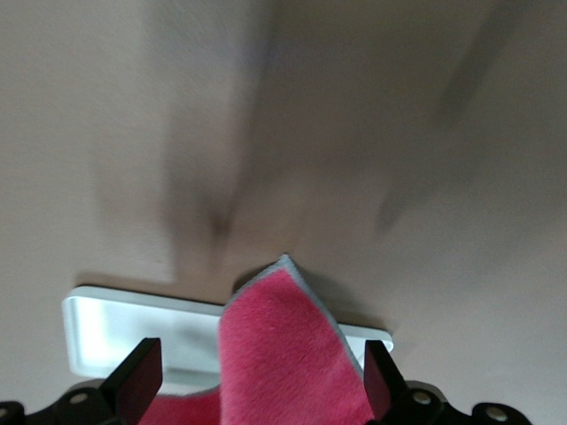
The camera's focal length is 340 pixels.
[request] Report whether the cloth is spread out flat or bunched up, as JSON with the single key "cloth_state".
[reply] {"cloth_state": "bunched up"}
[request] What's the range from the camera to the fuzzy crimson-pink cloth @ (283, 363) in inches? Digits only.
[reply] 7.7
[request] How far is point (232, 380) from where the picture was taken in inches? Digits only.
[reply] 7.6
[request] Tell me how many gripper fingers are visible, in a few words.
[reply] Two fingers
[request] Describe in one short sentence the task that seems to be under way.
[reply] The gripper seems to be picking up a cloth from a tray or placing it there.
